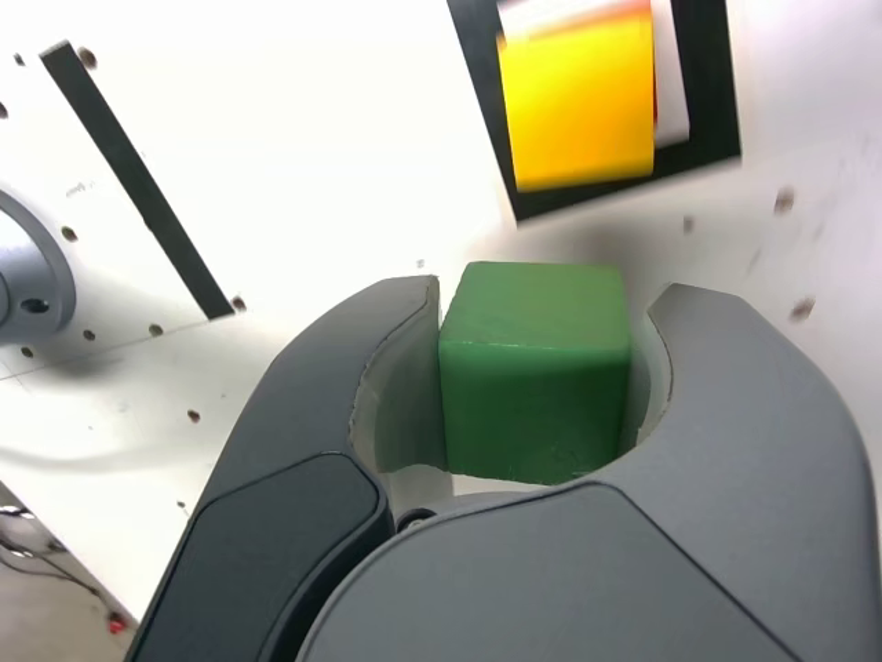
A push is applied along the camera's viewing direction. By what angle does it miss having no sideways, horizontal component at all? 32 deg
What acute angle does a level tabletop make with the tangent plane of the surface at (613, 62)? 4 deg
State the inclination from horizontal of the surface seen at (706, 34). 1 deg
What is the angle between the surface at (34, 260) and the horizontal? 31 deg
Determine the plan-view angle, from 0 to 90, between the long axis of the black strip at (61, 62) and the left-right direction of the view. 68 deg
